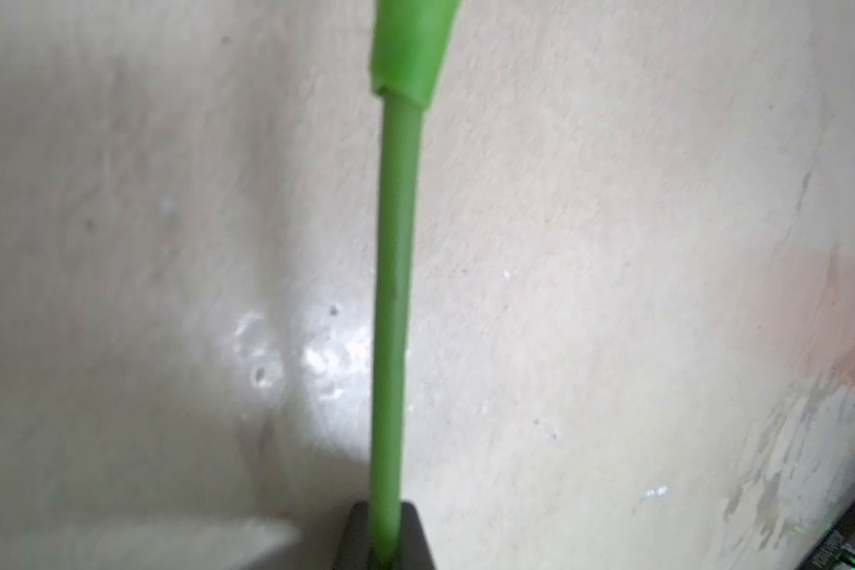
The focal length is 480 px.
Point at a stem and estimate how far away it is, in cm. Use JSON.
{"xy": [401, 112], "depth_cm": 6.0}
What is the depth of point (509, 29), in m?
0.091
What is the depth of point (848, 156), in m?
0.207
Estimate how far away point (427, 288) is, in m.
0.092
